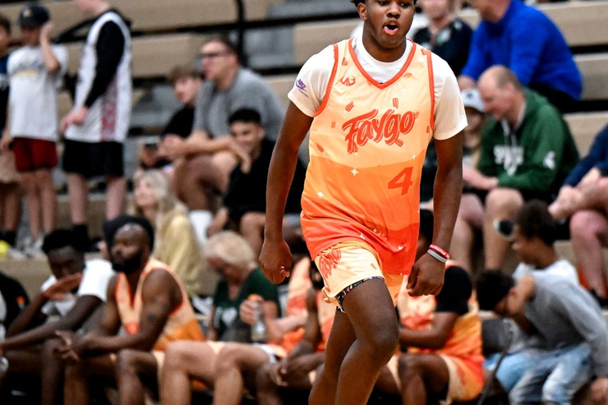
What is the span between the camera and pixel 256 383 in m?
16.3

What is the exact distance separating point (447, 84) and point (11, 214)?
13.1 meters

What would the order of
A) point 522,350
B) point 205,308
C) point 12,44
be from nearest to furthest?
point 522,350 → point 205,308 → point 12,44

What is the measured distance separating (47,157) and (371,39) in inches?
491

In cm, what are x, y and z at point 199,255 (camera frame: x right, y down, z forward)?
(-71, 35, 1963)

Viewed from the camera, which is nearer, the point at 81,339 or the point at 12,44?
the point at 81,339

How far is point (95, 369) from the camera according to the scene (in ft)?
56.8

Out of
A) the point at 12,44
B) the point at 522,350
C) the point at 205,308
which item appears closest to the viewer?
the point at 522,350

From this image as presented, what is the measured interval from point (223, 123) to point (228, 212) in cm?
157

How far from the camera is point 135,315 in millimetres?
17368

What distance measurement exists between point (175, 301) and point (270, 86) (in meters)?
5.01

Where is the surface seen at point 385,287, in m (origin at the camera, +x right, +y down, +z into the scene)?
(0.26, 0.27, 9.34)

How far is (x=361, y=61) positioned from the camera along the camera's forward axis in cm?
972

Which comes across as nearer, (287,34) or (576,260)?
(576,260)

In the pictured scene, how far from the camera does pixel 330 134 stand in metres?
9.71

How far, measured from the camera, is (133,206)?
20347 mm

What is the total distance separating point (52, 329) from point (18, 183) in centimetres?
495

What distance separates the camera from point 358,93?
9644 millimetres

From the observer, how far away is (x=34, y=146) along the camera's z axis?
71.8 feet

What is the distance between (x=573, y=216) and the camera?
16778 millimetres

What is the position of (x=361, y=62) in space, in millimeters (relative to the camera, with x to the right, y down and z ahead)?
(193, -465, 9715)

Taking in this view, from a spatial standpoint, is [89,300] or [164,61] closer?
[89,300]

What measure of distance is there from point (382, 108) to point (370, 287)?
677 mm
